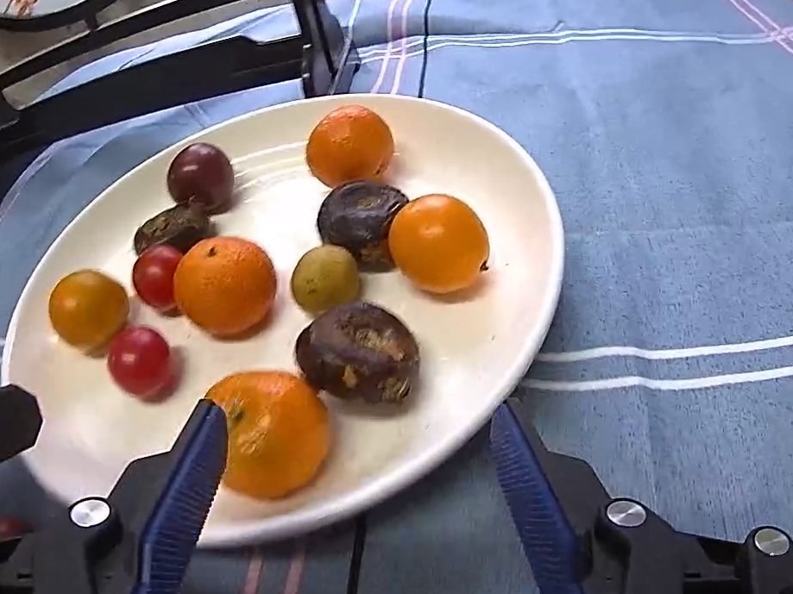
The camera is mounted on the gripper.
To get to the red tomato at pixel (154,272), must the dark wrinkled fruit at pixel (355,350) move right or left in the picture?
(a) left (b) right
(a) left
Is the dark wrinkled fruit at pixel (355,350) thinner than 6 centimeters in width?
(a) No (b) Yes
(b) Yes
